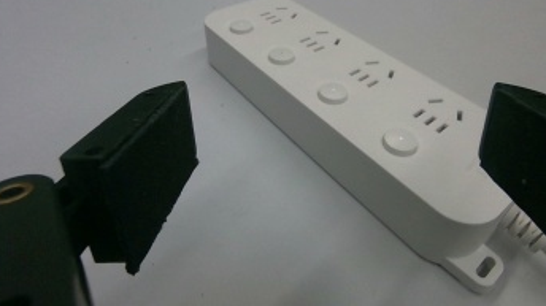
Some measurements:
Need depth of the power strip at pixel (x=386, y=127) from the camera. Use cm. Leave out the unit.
16

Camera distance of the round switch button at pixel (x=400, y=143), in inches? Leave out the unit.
6

